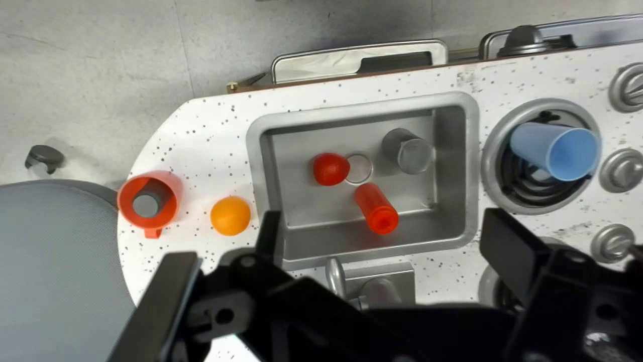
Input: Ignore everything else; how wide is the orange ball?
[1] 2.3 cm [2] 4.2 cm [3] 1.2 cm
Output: [2]
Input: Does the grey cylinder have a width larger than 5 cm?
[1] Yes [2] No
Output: [2]
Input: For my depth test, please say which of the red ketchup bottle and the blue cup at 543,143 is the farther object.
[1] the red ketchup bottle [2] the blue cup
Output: [1]
